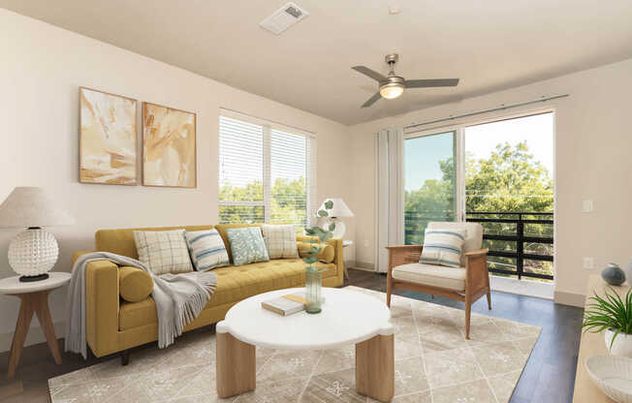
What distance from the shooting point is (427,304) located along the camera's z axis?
3213 millimetres

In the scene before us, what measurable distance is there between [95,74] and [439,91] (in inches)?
147

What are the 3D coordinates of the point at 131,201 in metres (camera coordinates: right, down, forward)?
(-1.78, 0.00, 2.88)

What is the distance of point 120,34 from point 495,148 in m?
6.28

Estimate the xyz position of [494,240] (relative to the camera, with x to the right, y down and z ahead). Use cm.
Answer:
(299, 66, 498)

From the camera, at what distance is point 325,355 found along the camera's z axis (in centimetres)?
212

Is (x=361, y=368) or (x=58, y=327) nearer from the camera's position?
(x=361, y=368)

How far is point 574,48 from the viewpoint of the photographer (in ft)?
9.25

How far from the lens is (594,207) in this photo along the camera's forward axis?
3193mm

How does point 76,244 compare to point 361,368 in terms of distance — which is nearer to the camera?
point 361,368

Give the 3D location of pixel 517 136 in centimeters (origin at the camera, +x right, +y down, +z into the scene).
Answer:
(348, -113, 514)

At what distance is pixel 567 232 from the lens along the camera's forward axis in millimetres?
3340

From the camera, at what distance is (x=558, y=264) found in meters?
3.39

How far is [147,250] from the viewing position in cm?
253

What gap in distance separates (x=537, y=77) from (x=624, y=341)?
342cm

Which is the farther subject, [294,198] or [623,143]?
[294,198]

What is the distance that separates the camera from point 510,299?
136 inches

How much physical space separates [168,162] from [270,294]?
75.9 inches

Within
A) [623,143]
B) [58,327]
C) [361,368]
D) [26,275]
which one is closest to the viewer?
[361,368]

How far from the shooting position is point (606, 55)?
296cm

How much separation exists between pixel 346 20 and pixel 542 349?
9.67 feet

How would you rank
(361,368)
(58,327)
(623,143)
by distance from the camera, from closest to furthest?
(361,368) < (58,327) < (623,143)

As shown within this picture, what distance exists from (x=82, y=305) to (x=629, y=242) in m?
4.82
